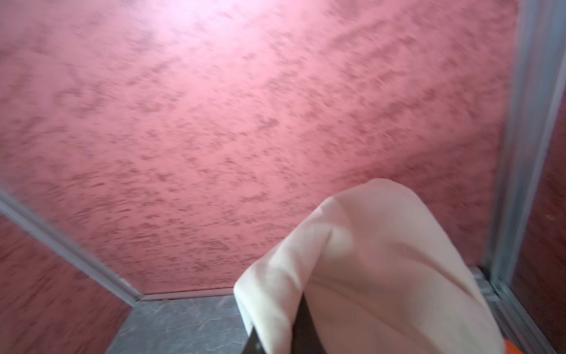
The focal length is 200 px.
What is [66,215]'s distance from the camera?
596mm

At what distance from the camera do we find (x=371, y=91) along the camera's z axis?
0.30 meters

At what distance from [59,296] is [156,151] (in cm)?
67.6

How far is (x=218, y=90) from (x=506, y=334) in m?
0.67

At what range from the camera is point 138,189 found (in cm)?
48.2

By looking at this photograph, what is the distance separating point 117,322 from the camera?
788mm

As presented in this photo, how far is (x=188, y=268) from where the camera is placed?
0.67 metres

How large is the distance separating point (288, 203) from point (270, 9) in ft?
1.07

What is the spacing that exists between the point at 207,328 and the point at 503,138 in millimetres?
809

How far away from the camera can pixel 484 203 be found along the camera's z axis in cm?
39.5

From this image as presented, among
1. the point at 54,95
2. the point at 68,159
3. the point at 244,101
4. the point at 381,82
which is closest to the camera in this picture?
the point at 381,82

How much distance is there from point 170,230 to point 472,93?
0.70 meters

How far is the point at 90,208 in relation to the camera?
558 millimetres

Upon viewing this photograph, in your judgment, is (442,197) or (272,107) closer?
(272,107)

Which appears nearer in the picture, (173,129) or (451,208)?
(173,129)

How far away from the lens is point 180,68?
1.025 ft

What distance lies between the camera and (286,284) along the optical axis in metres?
0.08

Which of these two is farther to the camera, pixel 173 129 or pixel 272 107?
pixel 173 129

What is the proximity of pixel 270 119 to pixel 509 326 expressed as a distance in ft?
1.93

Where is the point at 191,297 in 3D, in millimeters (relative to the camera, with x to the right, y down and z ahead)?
(-331, 405, 726)

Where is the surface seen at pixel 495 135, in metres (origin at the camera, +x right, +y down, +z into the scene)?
(0.338, -0.062, 0.323)

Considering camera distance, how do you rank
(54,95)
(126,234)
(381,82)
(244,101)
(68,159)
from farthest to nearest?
(126,234), (68,159), (54,95), (244,101), (381,82)

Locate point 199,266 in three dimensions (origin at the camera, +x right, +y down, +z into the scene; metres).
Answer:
(-0.275, 0.272, 0.657)
